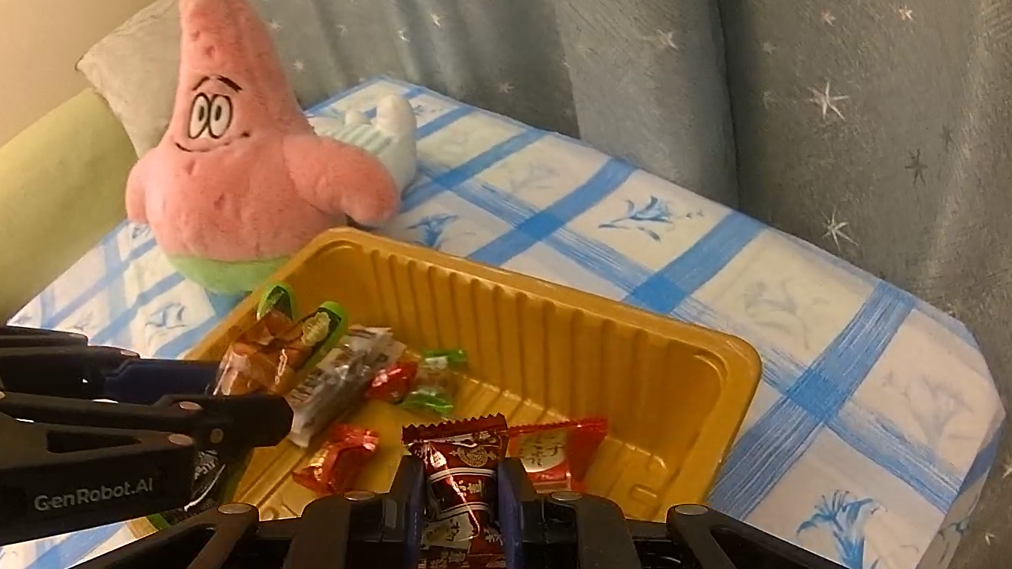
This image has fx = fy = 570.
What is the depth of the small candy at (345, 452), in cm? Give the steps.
Actual span ≈ 4.4 cm
Edge pixels: (312, 491), (366, 429)
Span in the image = √((366 − 312)² + (491 − 429)²) = 82 px
Distance from the camera = focal length × actual span / span in the image = 570 × 4.4 / 82 = 30.6 cm
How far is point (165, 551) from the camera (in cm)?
7.5
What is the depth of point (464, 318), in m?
0.306
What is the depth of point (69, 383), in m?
0.172
